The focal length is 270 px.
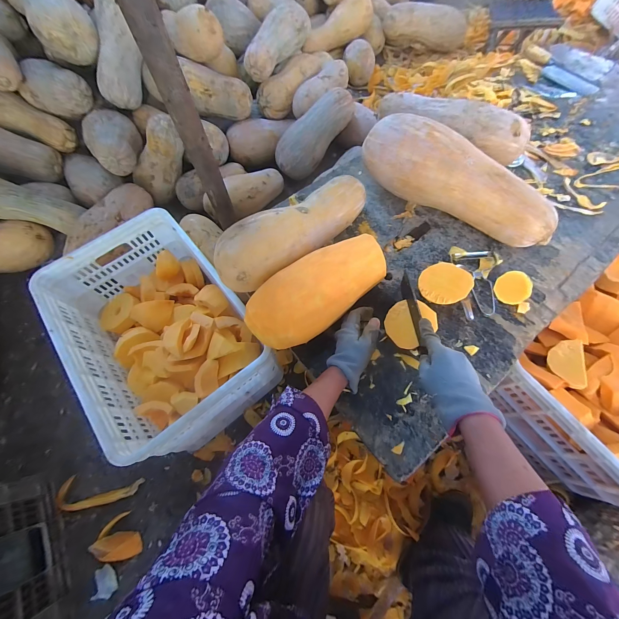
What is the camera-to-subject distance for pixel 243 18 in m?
1.030

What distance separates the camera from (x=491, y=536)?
26.1cm

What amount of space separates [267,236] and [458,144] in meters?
0.416

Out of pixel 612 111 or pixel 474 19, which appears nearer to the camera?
pixel 612 111

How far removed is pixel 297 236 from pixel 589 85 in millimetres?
1016

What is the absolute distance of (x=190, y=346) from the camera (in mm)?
646

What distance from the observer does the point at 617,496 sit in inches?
19.18

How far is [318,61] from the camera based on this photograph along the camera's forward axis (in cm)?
111.3

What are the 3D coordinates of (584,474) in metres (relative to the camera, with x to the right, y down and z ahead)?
(0.535, 0.321, 0.523)

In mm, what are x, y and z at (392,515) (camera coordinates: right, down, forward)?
(197, 490, 640)

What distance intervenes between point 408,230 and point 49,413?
3.901 feet

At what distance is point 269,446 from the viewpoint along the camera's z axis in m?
0.308

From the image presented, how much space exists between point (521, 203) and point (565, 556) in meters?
0.531

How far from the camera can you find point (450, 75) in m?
0.998

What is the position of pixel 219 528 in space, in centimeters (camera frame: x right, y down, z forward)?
(-7.5, 18.2, 22.4)

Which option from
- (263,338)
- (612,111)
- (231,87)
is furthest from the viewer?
(231,87)

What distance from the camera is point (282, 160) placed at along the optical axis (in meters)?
1.026

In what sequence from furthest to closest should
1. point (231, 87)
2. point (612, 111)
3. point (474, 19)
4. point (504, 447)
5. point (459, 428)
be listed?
1. point (474, 19)
2. point (231, 87)
3. point (612, 111)
4. point (459, 428)
5. point (504, 447)

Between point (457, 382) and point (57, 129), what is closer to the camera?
point (457, 382)

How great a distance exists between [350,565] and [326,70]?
158.7 centimetres

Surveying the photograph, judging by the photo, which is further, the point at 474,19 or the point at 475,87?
the point at 474,19

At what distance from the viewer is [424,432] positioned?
456 millimetres

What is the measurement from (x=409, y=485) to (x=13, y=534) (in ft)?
3.052
